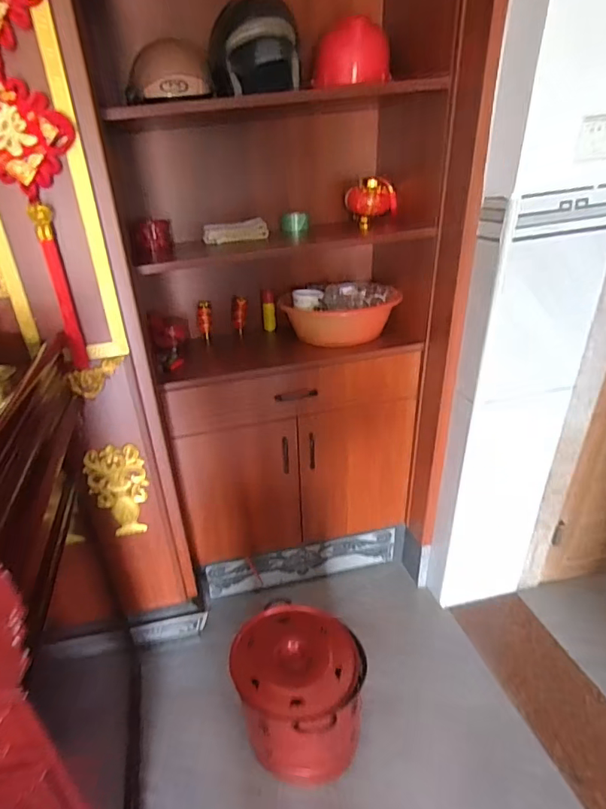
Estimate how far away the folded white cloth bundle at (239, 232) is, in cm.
145.4
